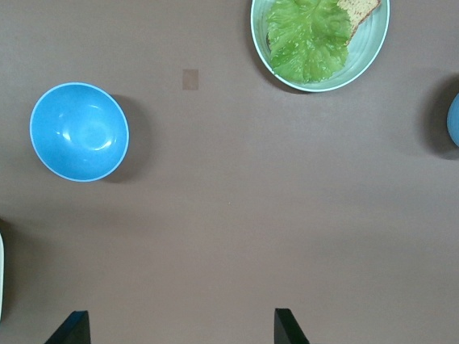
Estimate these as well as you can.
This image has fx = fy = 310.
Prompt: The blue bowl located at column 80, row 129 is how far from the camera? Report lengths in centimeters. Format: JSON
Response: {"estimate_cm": 47.1}

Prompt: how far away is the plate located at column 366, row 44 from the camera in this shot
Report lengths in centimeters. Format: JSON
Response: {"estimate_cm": 46.1}

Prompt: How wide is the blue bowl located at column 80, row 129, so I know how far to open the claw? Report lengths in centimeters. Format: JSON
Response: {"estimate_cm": 13.3}

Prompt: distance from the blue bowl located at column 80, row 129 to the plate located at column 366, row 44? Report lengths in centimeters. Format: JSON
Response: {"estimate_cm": 44.7}

